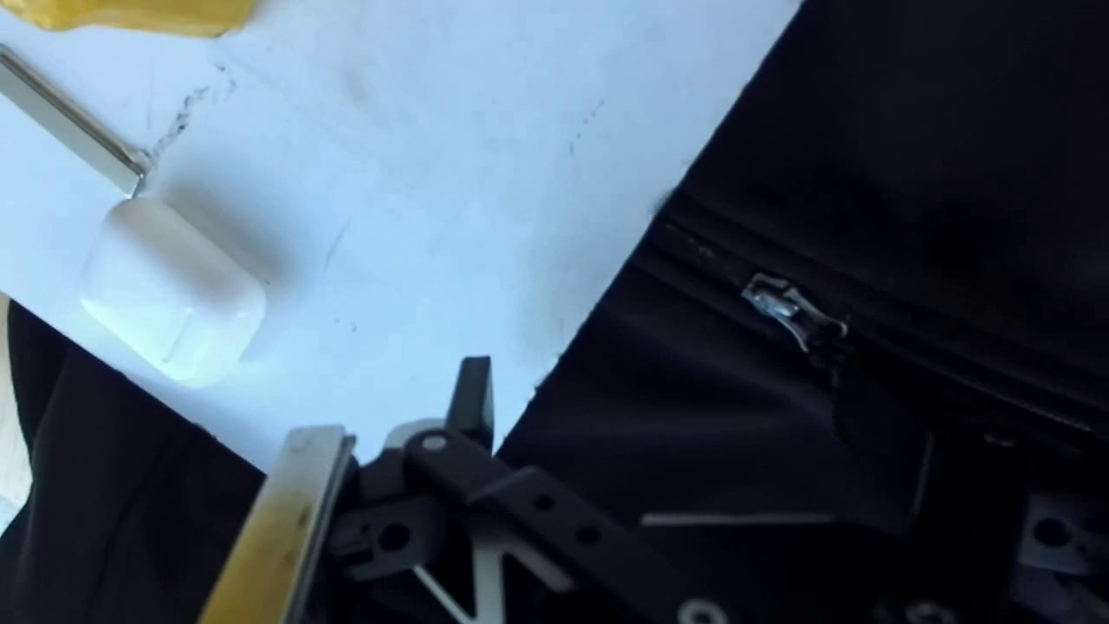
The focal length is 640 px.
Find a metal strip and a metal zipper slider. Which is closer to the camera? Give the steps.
Metal strip: at (40, 100), depth ≈ 19.0 cm
Metal zipper slider: at (772, 293), depth ≈ 16.6 cm
Compare the depths: 16.6 < 19.0
Answer: metal zipper slider
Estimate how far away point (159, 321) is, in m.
0.180
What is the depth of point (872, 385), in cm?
14.4
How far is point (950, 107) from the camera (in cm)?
14.4
